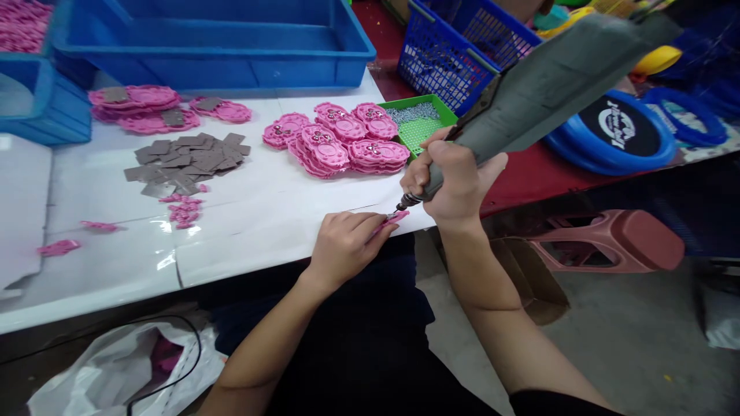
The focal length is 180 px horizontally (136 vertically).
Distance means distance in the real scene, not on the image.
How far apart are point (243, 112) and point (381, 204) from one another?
316 millimetres

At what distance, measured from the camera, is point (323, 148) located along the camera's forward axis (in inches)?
11.08

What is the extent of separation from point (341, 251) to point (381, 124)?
0.28m

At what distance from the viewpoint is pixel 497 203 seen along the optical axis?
0.35 m

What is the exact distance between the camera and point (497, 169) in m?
0.15

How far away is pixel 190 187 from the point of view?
0.868 ft

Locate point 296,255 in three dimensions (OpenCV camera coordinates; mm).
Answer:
(-92, 87, 257)

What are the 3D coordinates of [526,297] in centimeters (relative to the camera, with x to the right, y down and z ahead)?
(90.9, 64.9, 100.9)

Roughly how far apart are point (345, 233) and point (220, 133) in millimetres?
310

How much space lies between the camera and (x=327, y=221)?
0.820ft

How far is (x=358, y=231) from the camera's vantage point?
0.695ft

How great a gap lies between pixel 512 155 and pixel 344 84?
0.41 metres

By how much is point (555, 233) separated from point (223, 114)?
131.8 cm

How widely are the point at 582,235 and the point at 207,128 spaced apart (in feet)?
4.48

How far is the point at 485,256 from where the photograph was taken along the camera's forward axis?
212mm

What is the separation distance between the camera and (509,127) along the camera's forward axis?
109mm

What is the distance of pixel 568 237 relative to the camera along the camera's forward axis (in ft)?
2.72

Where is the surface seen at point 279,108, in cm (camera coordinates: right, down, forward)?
(-15.3, -24.5, 33.9)
